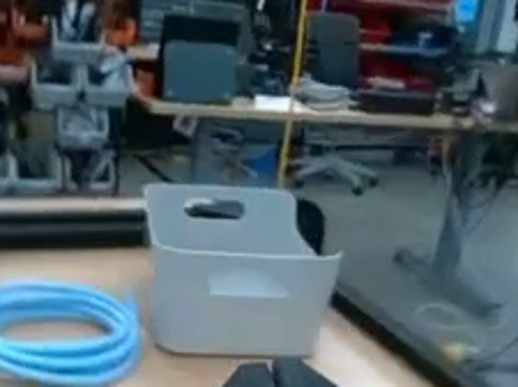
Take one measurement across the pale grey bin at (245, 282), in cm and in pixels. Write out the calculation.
Physical span ≈ 12.8 cm
Opposite edges: (155, 270), (337, 270)
Apparent span = 337 − 155 = 182 px
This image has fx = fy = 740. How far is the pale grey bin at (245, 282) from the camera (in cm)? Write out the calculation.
Distance from the camera = focal length × physical span / apparent span = 740 × 12.8 / 182 = 52.0 cm
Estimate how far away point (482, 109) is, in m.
2.881
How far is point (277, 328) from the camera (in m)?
0.533
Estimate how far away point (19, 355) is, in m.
0.479
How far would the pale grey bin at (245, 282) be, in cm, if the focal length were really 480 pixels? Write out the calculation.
Distance from the camera = focal length × physical span / apparent span = 480 × 12.8 / 182 = 33.8 cm
